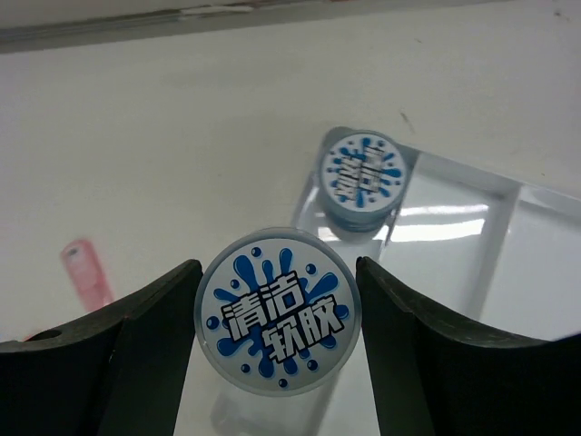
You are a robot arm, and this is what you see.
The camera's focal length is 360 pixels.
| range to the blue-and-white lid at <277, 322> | 129 mm |
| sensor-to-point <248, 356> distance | 129 mm |
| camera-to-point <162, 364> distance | 101 mm |
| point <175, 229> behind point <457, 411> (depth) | 272 mm |
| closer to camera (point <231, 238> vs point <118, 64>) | Point <231, 238> |
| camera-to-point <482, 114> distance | 319 mm |
